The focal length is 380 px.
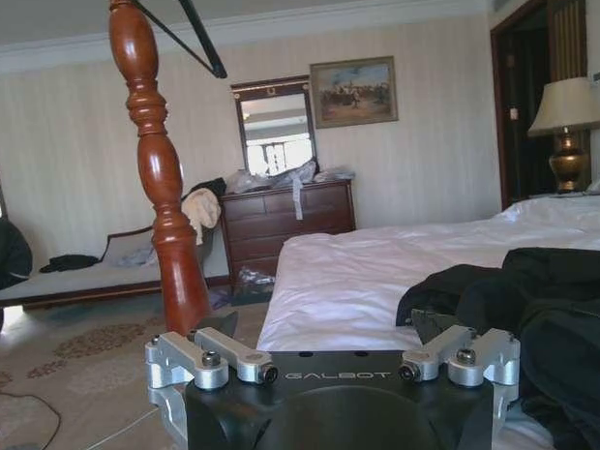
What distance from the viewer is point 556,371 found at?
32.9cm

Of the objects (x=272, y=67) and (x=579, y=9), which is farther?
(x=272, y=67)

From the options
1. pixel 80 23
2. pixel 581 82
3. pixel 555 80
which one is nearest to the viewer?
pixel 581 82

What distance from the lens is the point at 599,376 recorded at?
12.28 inches

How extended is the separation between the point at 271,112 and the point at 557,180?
245.6 cm

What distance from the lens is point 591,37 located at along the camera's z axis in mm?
2497

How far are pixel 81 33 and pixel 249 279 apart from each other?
2.753m

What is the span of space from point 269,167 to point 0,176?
8.740 feet

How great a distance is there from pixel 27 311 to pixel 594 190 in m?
4.872

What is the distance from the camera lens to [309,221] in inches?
131.93

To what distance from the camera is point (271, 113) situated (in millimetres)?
3689

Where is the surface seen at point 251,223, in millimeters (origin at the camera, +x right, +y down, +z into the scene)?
(-426, -17, 3344)

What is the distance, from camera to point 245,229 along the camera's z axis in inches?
131.87

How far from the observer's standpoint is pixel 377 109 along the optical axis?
12.281ft

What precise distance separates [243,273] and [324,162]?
1.361 metres

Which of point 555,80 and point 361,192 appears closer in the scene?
point 555,80

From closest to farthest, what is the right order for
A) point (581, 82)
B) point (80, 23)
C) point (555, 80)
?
1. point (581, 82)
2. point (555, 80)
3. point (80, 23)

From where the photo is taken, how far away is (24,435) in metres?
1.610

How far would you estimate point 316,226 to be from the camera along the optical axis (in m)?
3.347

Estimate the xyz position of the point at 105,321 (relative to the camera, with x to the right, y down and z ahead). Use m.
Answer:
(-1.577, 0.787, 3.091)

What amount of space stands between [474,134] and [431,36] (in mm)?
1045

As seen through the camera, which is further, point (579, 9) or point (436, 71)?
point (436, 71)

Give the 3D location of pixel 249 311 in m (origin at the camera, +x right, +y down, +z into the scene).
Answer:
(-0.388, 0.660, 2.913)
